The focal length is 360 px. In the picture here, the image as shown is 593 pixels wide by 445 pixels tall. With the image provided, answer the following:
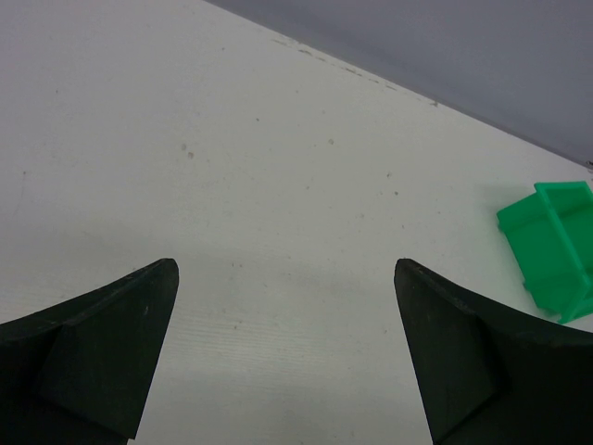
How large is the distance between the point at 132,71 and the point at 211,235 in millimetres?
208

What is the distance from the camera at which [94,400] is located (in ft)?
0.293

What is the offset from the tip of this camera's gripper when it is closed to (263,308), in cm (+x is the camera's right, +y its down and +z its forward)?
(-2.9, 5.4, 19.6)

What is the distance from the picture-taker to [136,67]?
398mm

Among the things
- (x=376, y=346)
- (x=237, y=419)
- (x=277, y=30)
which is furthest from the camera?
(x=277, y=30)

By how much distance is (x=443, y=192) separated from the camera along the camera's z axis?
1.713 feet

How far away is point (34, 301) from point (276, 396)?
8.20 inches

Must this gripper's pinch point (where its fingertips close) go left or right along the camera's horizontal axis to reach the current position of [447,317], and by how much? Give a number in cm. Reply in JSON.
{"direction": "right", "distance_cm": 4.8}

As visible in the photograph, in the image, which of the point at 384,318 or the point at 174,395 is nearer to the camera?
the point at 174,395

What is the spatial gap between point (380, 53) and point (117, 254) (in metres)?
0.485

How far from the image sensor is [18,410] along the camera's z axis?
6.7 centimetres

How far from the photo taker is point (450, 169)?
551 mm

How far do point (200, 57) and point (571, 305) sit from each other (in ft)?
1.851

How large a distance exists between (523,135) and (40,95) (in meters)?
0.785

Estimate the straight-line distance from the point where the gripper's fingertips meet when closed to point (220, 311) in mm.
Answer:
197

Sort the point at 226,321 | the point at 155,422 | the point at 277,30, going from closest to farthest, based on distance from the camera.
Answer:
1. the point at 155,422
2. the point at 226,321
3. the point at 277,30

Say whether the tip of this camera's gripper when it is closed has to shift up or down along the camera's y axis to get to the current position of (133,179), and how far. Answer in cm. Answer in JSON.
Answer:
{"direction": "up", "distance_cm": 6.9}

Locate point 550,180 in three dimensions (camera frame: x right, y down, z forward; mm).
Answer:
(458, -83, 658)

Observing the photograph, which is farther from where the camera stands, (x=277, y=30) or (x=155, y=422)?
(x=277, y=30)

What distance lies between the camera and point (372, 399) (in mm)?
349

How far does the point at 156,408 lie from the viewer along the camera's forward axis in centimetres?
27.6

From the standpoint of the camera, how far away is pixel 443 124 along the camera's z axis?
1.934 feet

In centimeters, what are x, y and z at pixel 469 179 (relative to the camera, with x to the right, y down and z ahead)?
(26.0, -7.2, 56.0)

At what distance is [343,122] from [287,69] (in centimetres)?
10.5

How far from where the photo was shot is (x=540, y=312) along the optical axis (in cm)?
50.4

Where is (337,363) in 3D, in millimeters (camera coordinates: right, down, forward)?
(34, 135, 350)

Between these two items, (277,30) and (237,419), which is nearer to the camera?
(237,419)
